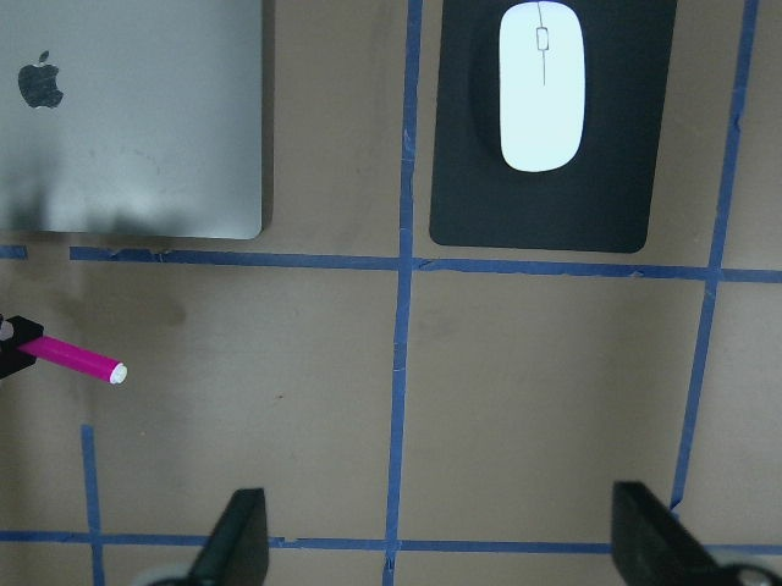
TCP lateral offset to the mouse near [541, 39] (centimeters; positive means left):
-8.6
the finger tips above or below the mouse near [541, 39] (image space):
below
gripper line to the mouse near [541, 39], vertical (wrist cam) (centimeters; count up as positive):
+20.1
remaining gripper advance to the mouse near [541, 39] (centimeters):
24.3
